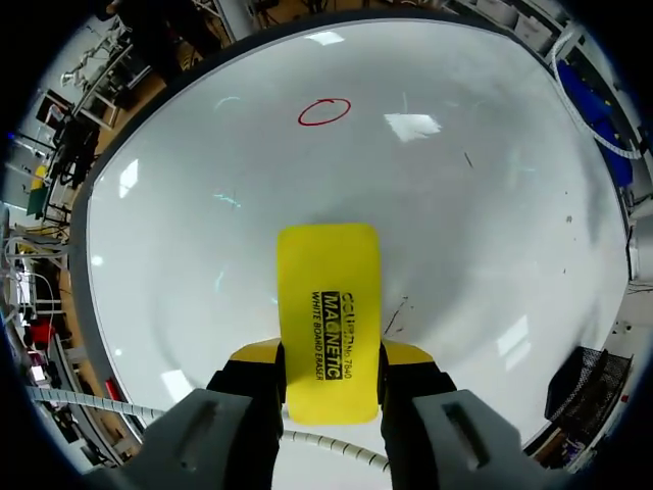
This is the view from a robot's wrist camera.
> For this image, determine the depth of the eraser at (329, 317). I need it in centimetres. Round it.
9 cm.
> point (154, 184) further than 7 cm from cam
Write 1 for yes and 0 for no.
1
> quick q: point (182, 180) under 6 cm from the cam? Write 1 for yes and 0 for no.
0
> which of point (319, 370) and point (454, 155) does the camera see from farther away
Point (454, 155).
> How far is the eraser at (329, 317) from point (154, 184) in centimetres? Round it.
20 cm.
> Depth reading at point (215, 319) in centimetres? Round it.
13 cm.
